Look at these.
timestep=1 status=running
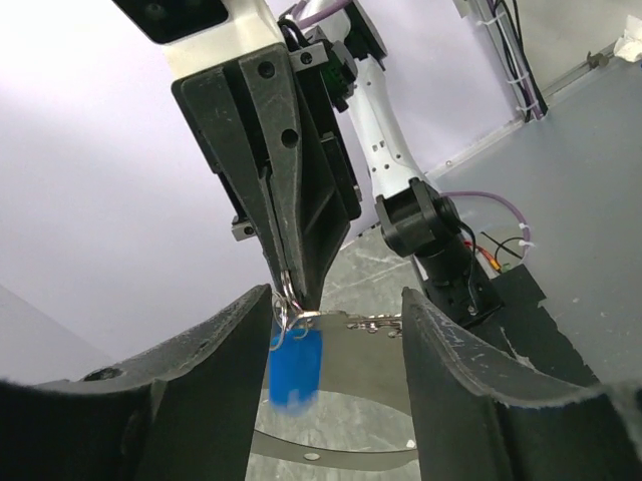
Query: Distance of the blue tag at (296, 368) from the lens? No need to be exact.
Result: 18 centimeters.
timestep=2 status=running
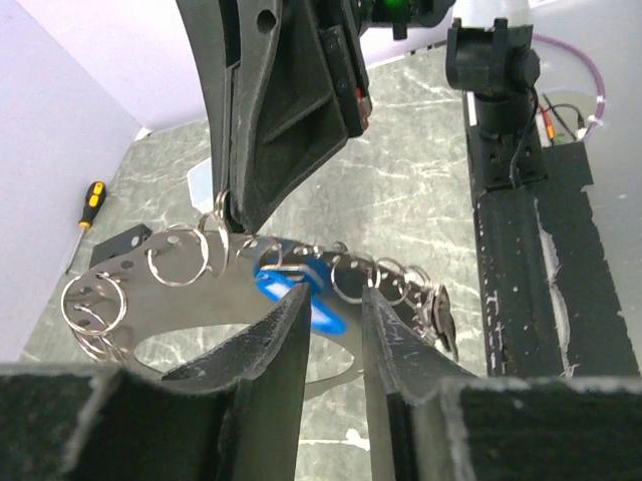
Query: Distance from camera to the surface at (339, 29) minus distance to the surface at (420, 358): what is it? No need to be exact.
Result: 11 centimeters.
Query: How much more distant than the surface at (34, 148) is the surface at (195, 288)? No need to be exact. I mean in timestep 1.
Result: 16 centimeters.
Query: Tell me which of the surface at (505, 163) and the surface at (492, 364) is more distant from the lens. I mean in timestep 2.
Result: The surface at (505, 163).
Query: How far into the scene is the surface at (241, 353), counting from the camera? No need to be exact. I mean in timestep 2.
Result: 9 centimeters.
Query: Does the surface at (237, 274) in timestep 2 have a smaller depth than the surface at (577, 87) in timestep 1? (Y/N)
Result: Y.
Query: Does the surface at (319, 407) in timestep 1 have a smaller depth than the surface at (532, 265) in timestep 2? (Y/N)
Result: N.
